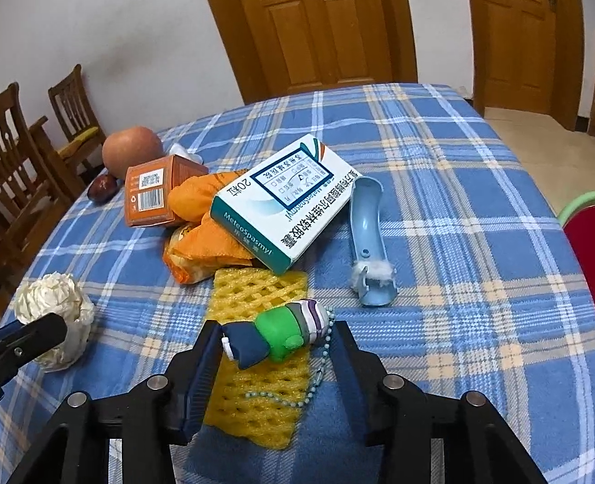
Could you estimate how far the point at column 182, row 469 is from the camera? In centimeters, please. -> The point at column 182, row 469 sits about 8.9 cm away.
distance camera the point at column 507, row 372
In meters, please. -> Roughly 0.091 m.
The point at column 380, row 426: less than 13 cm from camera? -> Yes.
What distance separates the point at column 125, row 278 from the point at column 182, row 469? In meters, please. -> That's roughly 0.145 m.
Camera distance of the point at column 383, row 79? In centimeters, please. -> Roughly 146.0 cm from the viewpoint.
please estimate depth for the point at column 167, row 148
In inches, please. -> 13.4 in or so.
